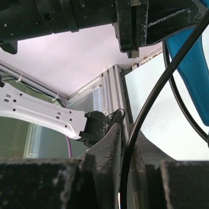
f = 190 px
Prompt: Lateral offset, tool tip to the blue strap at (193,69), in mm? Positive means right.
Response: 72

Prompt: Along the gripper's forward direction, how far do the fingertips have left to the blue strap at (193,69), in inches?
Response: 2.7

